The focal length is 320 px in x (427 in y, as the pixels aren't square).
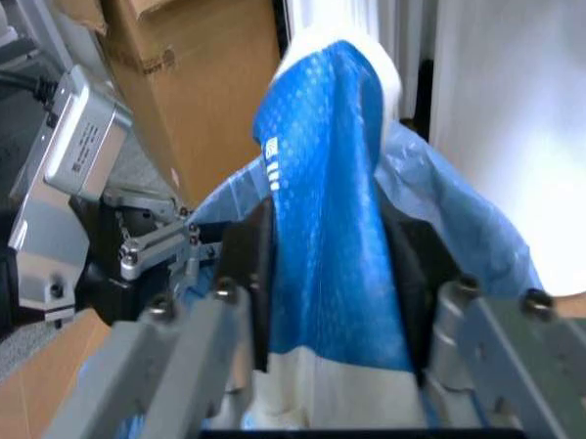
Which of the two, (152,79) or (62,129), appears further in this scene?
(152,79)

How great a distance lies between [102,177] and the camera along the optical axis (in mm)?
144

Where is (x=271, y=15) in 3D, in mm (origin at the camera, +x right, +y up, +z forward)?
(-53, 371, 754)

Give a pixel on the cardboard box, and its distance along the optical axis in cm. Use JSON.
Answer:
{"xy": [189, 49], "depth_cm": 66.1}

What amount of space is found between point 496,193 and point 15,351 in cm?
98.6

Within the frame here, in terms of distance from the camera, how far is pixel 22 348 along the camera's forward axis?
2.226 ft

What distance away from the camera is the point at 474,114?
471 mm

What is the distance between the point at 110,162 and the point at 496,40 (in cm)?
46.2

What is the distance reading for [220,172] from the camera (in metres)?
0.808

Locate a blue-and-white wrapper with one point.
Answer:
(320, 245)

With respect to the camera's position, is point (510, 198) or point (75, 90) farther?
point (510, 198)

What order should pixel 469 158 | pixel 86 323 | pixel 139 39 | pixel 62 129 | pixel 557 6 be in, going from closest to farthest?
pixel 62 129, pixel 557 6, pixel 469 158, pixel 139 39, pixel 86 323

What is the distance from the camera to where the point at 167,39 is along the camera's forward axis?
629 mm

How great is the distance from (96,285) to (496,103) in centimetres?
49.6

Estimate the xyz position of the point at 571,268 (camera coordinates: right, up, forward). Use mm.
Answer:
(435, -57, 491)

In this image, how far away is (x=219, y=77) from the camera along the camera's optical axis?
0.724 metres

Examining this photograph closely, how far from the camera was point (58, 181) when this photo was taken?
0.131m

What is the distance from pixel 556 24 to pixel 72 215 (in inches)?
18.75

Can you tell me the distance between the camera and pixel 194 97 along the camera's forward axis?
0.701 meters
